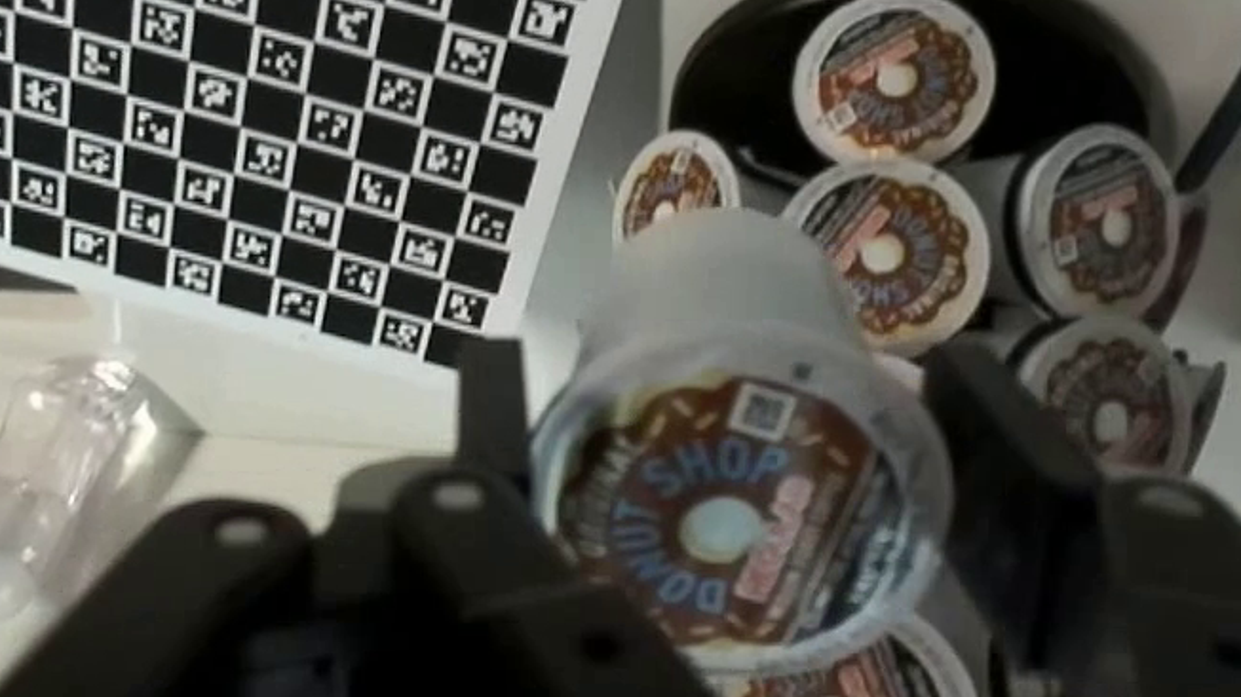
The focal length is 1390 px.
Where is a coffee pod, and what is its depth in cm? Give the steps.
Position in the image: (892, 80)
Opposite edges: (793, 75), (994, 75)
Apparent span = 994 − 793 = 201 px
Real span ≈ 5.0 cm
Depth = focal length × real span / apparent span = 1390 × 5.0 / 201 = 34.6 cm
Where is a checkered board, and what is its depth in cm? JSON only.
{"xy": [158, 48], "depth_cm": 45.8}
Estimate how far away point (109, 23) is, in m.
0.46
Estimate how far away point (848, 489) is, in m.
0.15
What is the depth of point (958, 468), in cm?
15.4
